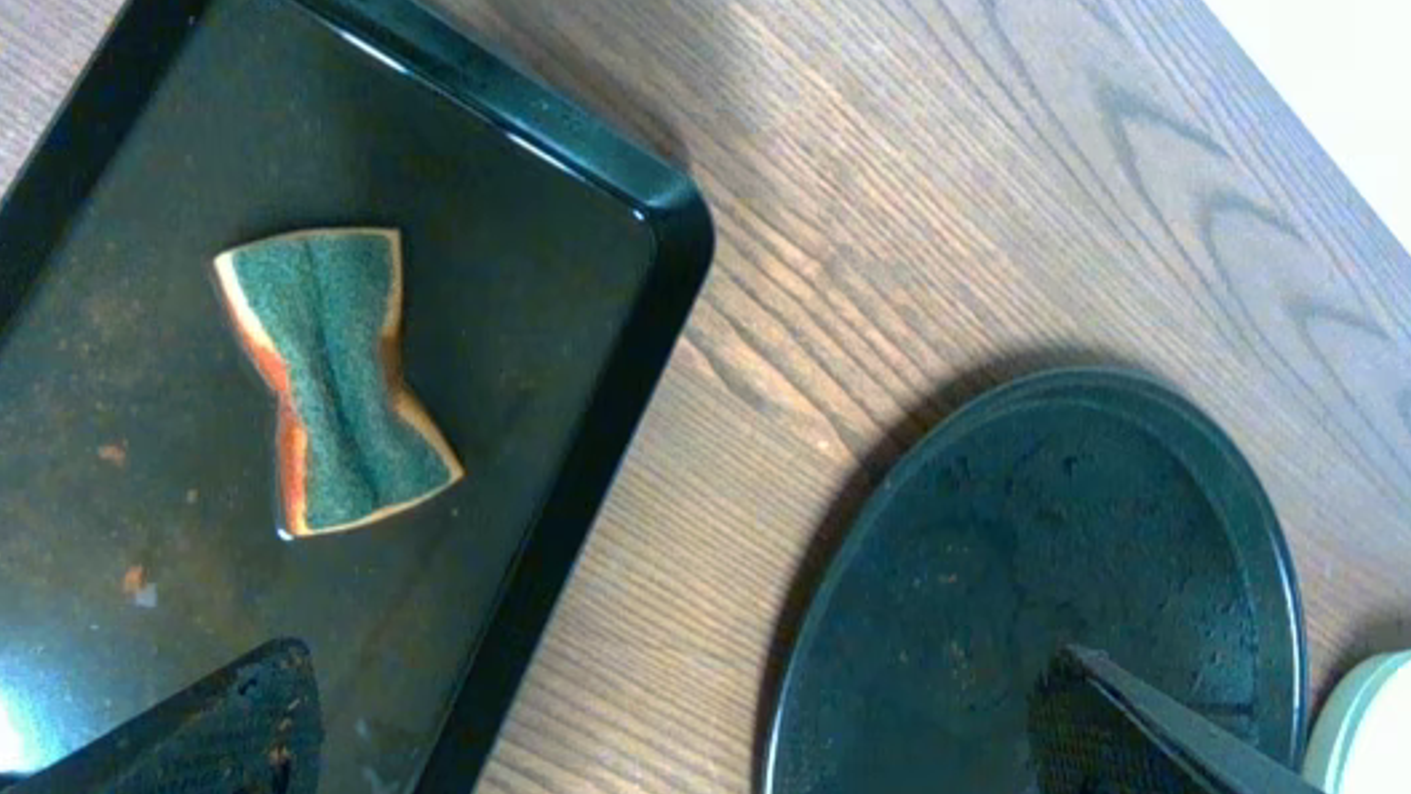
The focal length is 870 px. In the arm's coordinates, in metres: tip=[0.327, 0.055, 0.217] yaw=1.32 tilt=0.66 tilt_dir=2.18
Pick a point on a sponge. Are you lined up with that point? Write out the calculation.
Sponge: at (311, 284)
Spot straight below the gripper: (391, 501)
Gap right in the image ≈ -0.024 m
Gap up in the image ≈ 0.067 m
Image right, in the arm's axes = (cos(yaw), sin(yaw)) = (cos(1.32), sin(1.32)) = (0.248, 0.969)
Image up, in the arm's axes = (-sin(yaw), cos(yaw)) = (-0.969, 0.248)
Move = gap right × image right + gap up × image up = -0.024 × (0.248, 0.969) + 0.067 × (-0.969, 0.248) = (-0.071, -0.007) m
New position = tip + move = (0.327, 0.055) + (-0.071, -0.007) = (0.256, 0.048) m
Distance to move = √((-0.071)² + (-0.007)²) = 0.071 m
Lined up (within 0.02 m)? 0.071 ≥ 0.02, so no
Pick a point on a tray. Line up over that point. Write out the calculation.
Tray: at (49, 477)
Spot straight below the gripper: (391, 501)
Gap right in the image ≈ -0.093 m
Gap up in the image ≈ 0.009 m
Image right, in the arm's axes = (cos(yaw), sin(yaw)) = (cos(1.32), sin(1.32)) = (0.248, 0.969)
Image up, in the arm's axes = (-sin(yaw), cos(yaw)) = (-0.969, 0.248)
Move = gap right × image right + gap up × image up = -0.093 × (0.248, 0.969) + 0.009 × (-0.969, 0.248) = (-0.032, -0.088) m
New position = tip + move = (0.327, 0.055) + (-0.032, -0.088) = (0.295, -0.033) m
Distance to move = √((-0.032)² + (-0.088)²) = 0.094 m
Lined up before the move (within 0.02 m)? 0.094 ≥ 0.02, so no
